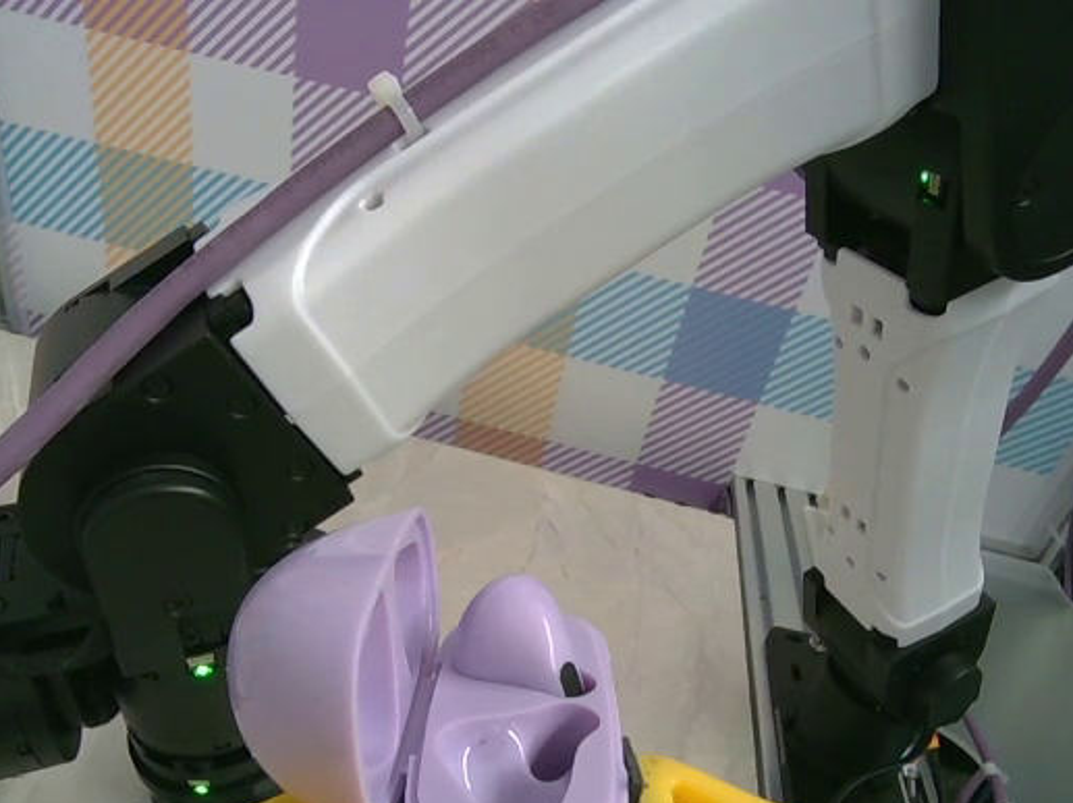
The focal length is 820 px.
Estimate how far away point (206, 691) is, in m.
0.225
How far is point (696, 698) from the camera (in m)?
0.517
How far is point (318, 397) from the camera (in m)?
0.187
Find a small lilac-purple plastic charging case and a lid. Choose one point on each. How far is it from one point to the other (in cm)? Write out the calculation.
Small lilac-purple plastic charging case: at (362, 714), depth ≈ 6.8 cm
Lid: at (333, 642), depth ≈ 6.7 cm
Gap across the image ≈ 0.7 cm
Depth gap = 6.8 − 6.7 = 0.1 cm
Total distance = √(gap across the image² + depth gap²) = √(0.7² + 0.1²) = 0.7 cm
